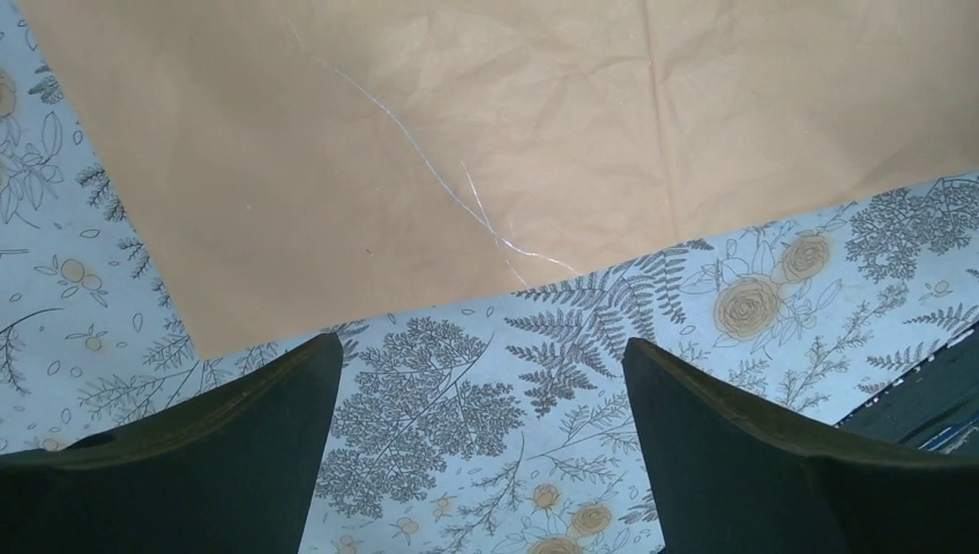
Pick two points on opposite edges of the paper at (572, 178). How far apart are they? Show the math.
Real span: about 41.9 cm
Edges: (112, 178), (928, 178)
Apparent span = 928 - 112 = 816 px
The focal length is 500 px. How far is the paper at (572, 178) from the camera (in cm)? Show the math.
Distance from the camera = focal length * real span / apparent span = 500 * 41.9 / 816 = 25.7 cm
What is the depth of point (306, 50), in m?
0.221
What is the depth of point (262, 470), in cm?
9.8
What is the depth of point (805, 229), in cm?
27.0
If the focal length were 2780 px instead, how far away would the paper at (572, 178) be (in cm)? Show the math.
Distance from the camera = focal length * real span / apparent span = 2780 * 41.9 / 816 = 142.7 cm
